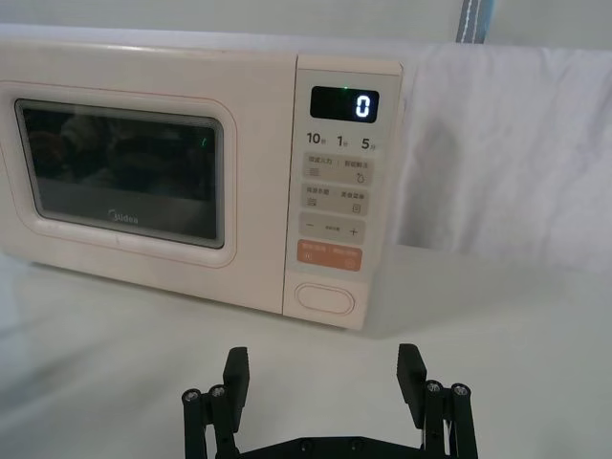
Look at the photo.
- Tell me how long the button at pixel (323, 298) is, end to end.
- 5.6 cm
